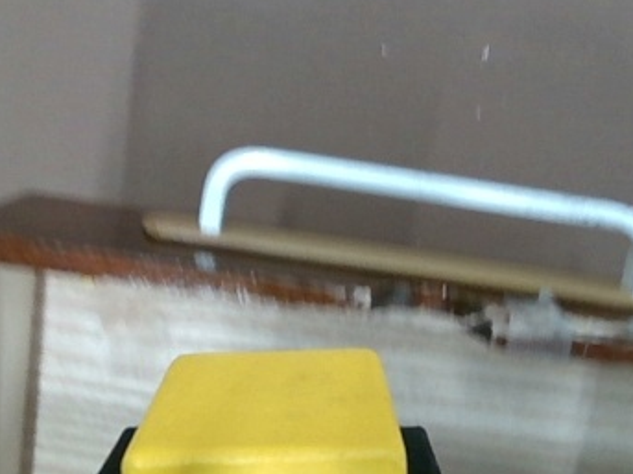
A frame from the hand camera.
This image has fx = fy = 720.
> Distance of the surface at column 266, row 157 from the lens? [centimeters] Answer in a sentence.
The surface at column 266, row 157 lies at roughly 25.0 cm from the camera.
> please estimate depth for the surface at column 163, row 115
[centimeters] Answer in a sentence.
The distance between the lens and the surface at column 163, row 115 is 39.4 cm.
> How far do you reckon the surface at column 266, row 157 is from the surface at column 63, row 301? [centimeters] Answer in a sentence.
The distance separating the surface at column 266, row 157 and the surface at column 63, row 301 is roughly 11.0 cm.
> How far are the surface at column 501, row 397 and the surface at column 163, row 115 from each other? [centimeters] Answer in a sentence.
The estimated distance from the surface at column 163, row 115 to the surface at column 501, row 397 is 23.0 cm.
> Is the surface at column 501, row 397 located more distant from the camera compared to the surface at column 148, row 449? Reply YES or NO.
YES
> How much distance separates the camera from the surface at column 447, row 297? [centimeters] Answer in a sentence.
From the lens, the surface at column 447, row 297 is about 23.7 cm away.
